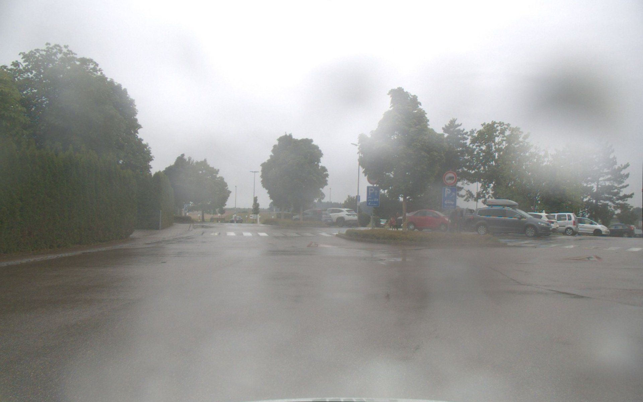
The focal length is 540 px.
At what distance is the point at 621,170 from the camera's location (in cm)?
7270

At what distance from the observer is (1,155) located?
14.5 meters

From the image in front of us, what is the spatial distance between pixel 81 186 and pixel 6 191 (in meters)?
3.60

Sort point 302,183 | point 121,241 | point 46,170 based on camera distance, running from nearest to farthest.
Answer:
point 46,170
point 121,241
point 302,183

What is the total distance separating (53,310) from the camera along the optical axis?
651 inches

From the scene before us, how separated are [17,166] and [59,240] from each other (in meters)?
2.89

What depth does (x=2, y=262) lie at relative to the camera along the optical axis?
44.0ft

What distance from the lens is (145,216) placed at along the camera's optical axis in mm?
28263

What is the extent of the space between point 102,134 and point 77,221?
32.9 ft

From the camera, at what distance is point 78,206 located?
1803 centimetres

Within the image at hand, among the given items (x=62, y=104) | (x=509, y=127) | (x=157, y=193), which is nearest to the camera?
(x=62, y=104)

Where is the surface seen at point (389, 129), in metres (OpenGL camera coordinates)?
(2.78, 2.89, -23.89)

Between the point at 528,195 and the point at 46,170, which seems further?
the point at 528,195

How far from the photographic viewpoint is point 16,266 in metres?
15.5

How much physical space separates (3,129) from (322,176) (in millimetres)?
29435

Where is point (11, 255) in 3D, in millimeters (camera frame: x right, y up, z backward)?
(-8652, -1516, -14832)

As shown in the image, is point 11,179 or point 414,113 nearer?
point 11,179

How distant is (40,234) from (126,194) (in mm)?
5703

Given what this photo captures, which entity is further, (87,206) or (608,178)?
(608,178)

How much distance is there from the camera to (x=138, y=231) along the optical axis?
26966 millimetres

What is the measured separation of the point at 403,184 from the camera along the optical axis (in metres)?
23.5

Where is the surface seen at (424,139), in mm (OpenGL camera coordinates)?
(4169, 2357, -22965)

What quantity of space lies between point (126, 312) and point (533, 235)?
94.7 ft
